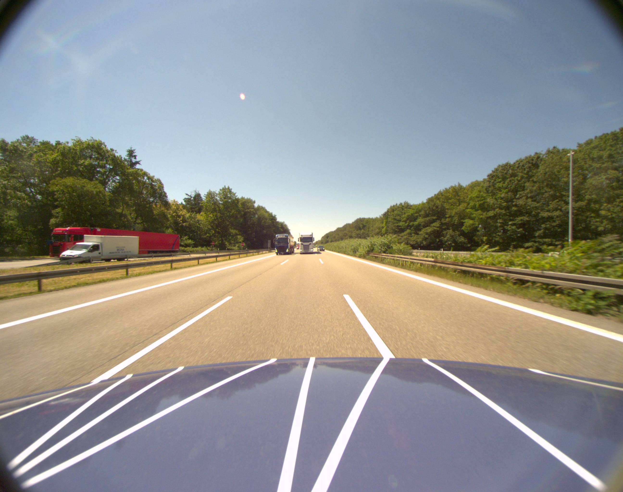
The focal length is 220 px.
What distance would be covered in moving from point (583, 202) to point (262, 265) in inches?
2092

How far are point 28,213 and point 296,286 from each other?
49.7 metres

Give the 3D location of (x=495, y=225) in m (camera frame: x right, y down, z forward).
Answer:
(41.10, -5.17, 49.22)

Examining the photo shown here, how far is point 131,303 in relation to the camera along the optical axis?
22.2 ft

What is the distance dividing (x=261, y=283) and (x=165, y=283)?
4744 millimetres

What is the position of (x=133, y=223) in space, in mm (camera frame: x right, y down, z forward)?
(-40464, -5536, 49270)

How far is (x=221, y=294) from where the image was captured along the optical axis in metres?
7.75

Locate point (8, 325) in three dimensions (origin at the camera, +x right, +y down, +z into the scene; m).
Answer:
(-6.90, 1.75, 4.96)

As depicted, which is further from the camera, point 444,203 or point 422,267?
point 444,203

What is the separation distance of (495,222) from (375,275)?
5452 centimetres

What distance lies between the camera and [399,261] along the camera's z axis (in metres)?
15.5

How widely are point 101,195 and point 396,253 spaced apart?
133ft

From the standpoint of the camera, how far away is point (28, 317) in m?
5.60

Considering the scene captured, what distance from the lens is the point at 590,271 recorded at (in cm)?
517

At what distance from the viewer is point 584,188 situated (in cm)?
3726

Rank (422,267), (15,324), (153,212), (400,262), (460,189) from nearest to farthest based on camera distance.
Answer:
(15,324)
(422,267)
(400,262)
(153,212)
(460,189)

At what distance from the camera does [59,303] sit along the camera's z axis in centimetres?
699

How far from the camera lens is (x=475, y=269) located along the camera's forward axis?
315 inches

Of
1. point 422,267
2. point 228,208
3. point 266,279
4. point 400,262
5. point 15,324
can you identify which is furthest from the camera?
point 228,208

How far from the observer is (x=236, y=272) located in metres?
14.4

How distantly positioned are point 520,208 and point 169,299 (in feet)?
198

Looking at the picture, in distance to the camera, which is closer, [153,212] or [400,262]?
[400,262]

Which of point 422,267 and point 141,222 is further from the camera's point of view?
point 141,222
